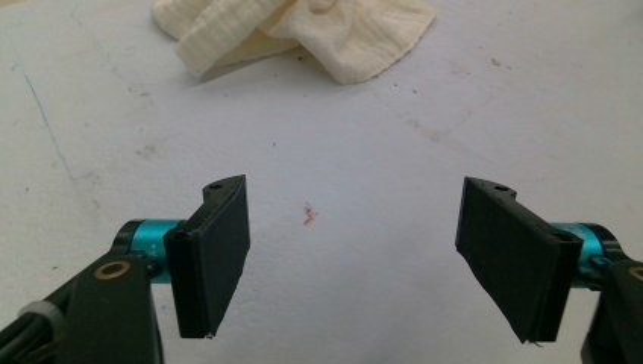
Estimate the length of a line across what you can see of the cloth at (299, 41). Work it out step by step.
Physical size ≈ 18.0 cm
Endpoints: (179, 41), (416, 41)
Size in the image = 416 - 179 = 237 px
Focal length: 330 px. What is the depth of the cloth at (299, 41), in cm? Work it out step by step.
Distance = focal length · physical size / size in the image = 330 · 18.0 / 237 = 25.1 cm
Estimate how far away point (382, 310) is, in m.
0.144
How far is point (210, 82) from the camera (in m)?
0.238
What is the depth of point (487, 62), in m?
0.252
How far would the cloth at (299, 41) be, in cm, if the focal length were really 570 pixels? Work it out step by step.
Distance = focal length · physical size / size in the image = 570 · 18.0 / 237 = 43.3 cm
